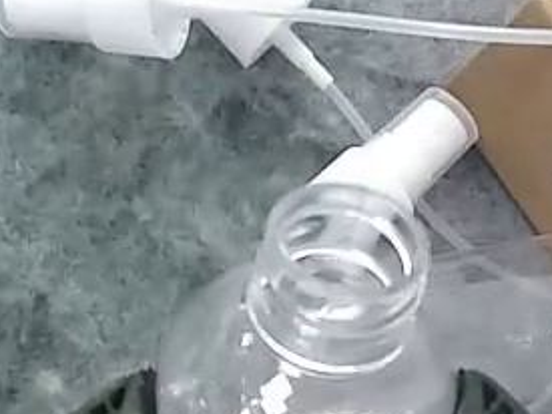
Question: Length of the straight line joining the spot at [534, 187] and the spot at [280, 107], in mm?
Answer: 64 millimetres

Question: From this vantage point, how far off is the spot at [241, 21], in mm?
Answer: 212 millimetres

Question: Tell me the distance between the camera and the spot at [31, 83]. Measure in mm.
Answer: 213 millimetres

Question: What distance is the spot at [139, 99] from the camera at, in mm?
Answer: 217 millimetres

